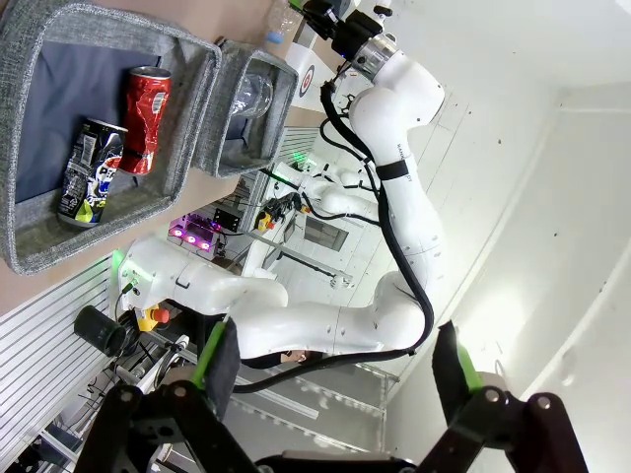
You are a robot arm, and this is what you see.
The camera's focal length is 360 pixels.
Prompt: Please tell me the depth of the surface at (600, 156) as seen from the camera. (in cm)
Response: Relative to the camera, the surface at (600, 156) sits at a depth of 220.2 centimetres.

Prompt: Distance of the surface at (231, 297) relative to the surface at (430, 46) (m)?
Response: The surface at (430, 46) and the surface at (231, 297) sit about 3.393 metres from each other.

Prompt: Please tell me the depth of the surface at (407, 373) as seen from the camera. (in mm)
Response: The surface at (407, 373) has a depth from the camera of 4243 millimetres.

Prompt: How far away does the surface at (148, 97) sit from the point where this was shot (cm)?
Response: In camera coordinates, the surface at (148, 97) has a depth of 34.3 centimetres.

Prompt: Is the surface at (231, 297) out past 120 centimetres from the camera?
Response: no

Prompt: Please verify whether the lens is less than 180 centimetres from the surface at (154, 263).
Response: yes

